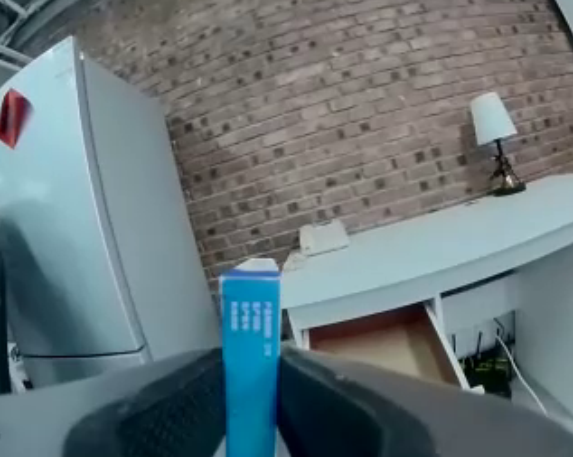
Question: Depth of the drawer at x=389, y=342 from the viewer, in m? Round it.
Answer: 0.64 metres

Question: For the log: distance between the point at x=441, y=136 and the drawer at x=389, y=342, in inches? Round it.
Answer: 33 inches

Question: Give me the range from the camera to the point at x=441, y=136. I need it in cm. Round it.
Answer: 102 centimetres

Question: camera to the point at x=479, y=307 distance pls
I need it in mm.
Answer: 950 millimetres

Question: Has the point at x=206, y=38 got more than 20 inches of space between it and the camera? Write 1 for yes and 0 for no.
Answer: 1

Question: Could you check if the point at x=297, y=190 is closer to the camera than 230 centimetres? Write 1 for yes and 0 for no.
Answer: 1

